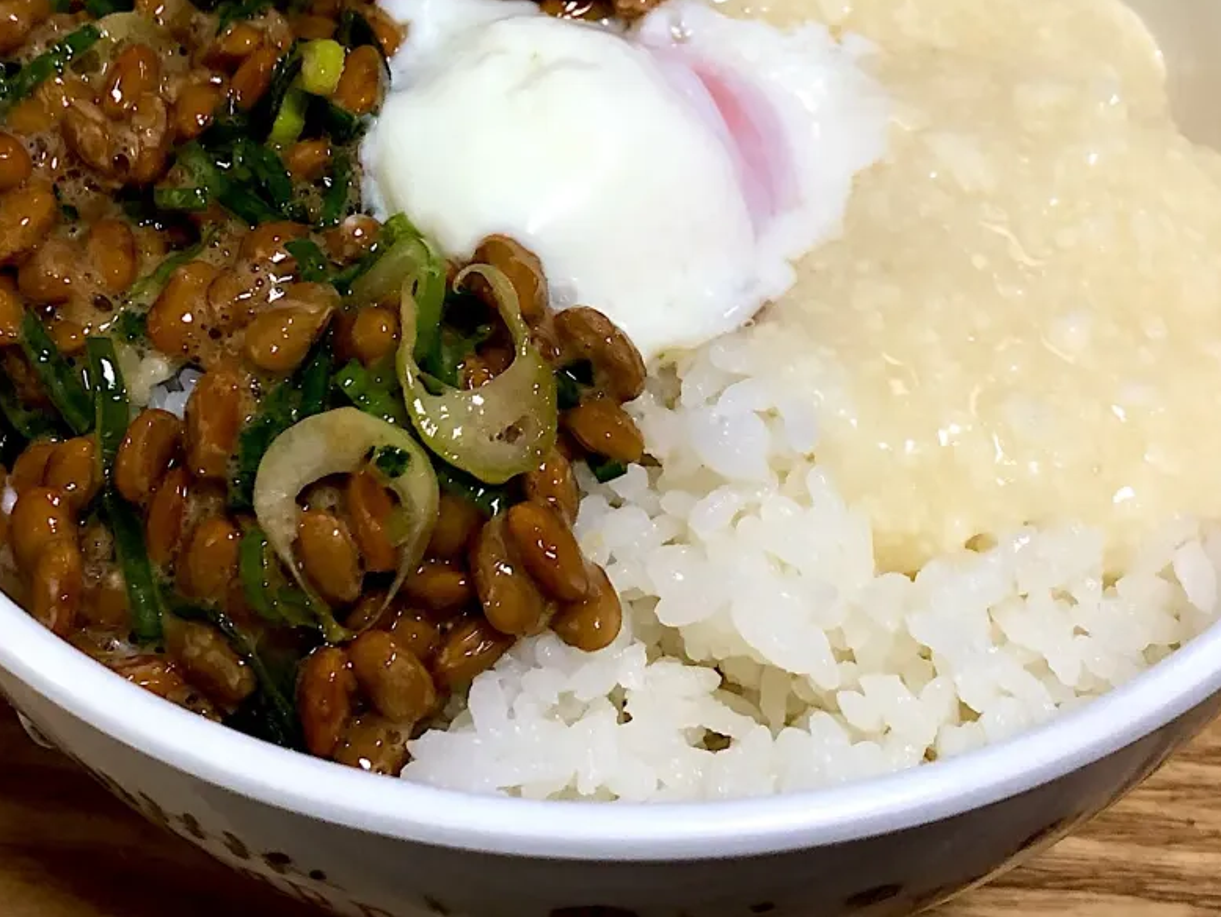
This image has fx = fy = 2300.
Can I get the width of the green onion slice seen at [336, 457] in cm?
1.7 cm

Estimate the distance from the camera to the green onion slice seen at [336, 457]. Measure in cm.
21.1 cm

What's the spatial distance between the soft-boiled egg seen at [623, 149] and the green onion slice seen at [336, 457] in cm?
4.8 cm

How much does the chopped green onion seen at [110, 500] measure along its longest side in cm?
2.9 cm

